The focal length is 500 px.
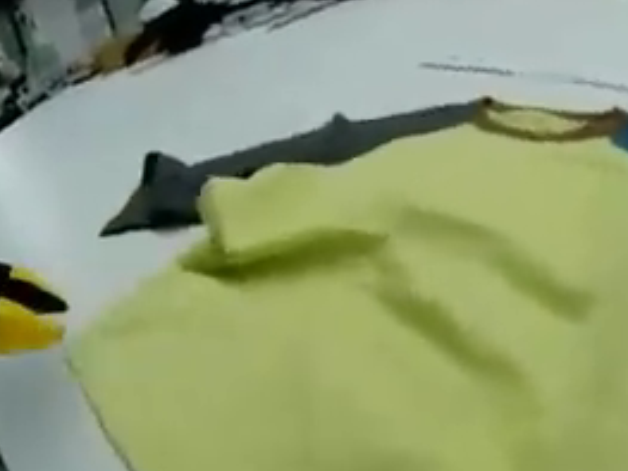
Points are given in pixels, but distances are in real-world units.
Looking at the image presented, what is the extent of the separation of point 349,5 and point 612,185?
1020 mm

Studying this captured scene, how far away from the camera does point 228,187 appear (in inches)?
13.76

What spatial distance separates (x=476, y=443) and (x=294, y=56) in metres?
0.753

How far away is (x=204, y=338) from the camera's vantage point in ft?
0.961

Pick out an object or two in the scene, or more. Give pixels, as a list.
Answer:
- brown neck band (557, 120)

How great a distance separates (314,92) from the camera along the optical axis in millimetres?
618

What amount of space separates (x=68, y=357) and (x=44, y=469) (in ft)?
0.306

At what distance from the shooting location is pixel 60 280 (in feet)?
1.393

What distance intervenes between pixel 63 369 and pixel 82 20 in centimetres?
593.1

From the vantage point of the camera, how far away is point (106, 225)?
1.575 ft

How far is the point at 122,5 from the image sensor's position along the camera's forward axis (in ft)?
16.736

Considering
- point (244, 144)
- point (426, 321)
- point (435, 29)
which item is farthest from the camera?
point (435, 29)

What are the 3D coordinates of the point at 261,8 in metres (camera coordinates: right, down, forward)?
(-0.157, -0.589, 1.224)

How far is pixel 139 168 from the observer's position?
0.587m

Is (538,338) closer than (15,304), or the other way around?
(538,338)

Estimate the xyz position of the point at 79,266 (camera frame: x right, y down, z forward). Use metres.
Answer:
(-0.216, 0.020, 0.431)

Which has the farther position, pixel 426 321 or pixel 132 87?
pixel 132 87

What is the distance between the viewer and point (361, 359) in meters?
0.242
